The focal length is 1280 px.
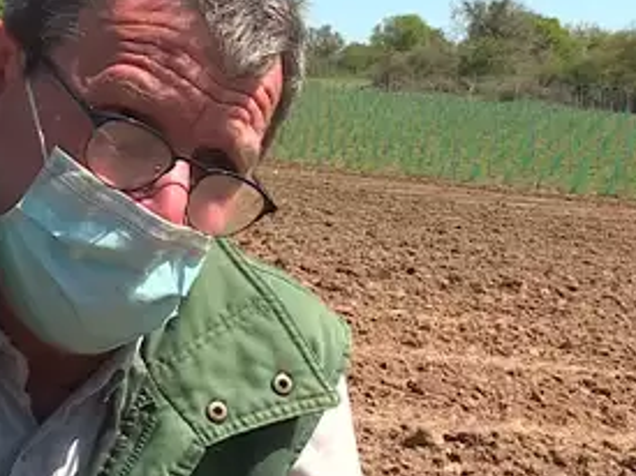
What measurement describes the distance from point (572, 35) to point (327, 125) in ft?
169

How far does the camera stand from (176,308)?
5.21ft

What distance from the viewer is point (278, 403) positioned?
1.52 metres

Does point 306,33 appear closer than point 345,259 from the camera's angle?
Yes

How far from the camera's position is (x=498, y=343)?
8.08 meters

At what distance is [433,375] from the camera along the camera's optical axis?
7084 mm

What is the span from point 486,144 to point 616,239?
388 inches

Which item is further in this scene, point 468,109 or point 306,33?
point 468,109

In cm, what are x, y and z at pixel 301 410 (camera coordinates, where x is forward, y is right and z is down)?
(153, -2, 20)

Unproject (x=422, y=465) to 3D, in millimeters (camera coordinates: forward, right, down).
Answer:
(5771, 461, 1014)

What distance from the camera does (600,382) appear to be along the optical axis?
7.29m

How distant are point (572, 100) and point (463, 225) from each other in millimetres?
28618

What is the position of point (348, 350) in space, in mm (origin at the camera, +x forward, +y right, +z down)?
(1630, 38, 142)

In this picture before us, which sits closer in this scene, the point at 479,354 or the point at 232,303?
the point at 232,303

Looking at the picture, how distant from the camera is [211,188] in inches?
63.4

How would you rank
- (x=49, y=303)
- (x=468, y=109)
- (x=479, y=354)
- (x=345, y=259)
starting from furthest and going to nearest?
(x=468, y=109), (x=345, y=259), (x=479, y=354), (x=49, y=303)

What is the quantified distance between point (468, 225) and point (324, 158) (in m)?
8.08

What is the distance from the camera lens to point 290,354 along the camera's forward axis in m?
1.56

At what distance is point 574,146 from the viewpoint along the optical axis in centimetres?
2491

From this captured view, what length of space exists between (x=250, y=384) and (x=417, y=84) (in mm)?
44147

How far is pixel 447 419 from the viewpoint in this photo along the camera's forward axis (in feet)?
21.2

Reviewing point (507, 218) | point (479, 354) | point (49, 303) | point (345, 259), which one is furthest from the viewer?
point (507, 218)

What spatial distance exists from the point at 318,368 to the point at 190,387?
17 cm
